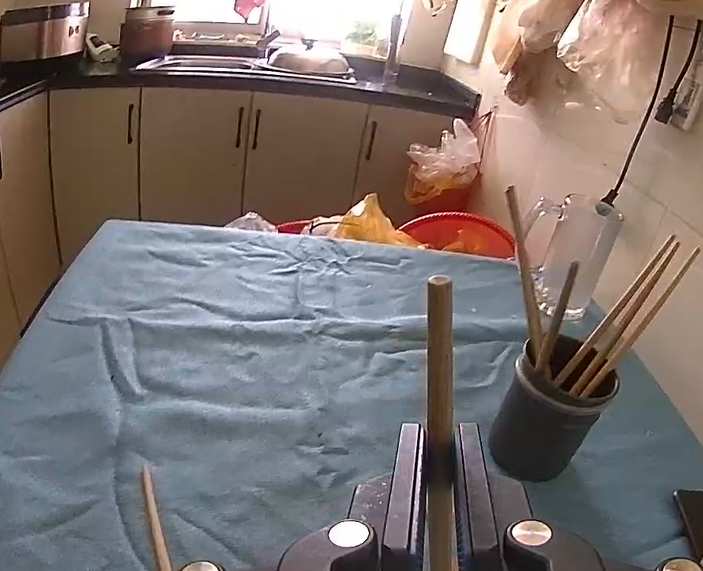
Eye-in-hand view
Pixel (601, 466) has a depth from the camera of 37.7cm.
Between pixel (501, 388) and pixel (537, 107), the greater distance from the camera belongs to pixel (537, 107).
The photo places pixel (119, 189) at a depth of 151.2cm.
The depth of pixel (607, 290) is 77.7cm.
Pixel (501, 388) lies at a distance from pixel (119, 189) of about 148.5cm.
Relative to the camera, pixel (511, 111) sits at a depth of 122.0cm.
In camera coordinates, pixel (514, 5) has a depth of 107.0cm.
